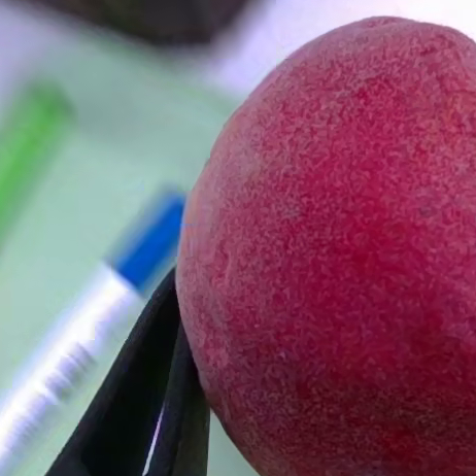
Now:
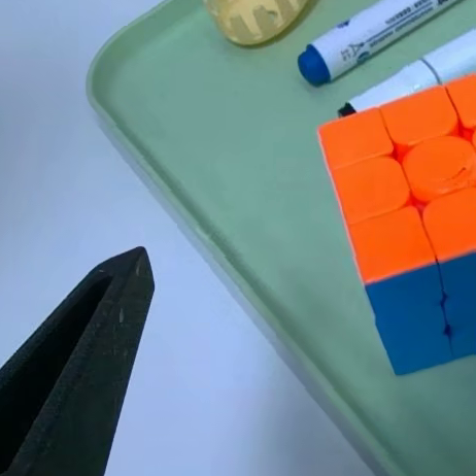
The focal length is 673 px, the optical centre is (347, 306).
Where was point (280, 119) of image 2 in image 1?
out of view
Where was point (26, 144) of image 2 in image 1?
out of view
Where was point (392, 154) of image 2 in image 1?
out of view
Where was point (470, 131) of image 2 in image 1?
out of view
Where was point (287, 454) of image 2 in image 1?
out of view
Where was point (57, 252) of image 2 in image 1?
out of view
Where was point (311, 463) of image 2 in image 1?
out of view
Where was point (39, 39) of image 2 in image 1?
out of view
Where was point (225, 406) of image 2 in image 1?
out of view
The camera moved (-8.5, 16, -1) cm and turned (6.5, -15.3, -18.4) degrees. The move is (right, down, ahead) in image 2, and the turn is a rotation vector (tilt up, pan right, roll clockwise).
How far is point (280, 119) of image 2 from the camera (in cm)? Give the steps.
Match in image 1: out of view, so can't triangulate
Estimated depth ≈ 26.7 cm
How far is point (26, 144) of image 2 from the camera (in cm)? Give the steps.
Match in image 1: out of view, so can't triangulate
Estimated depth ≈ 29.2 cm
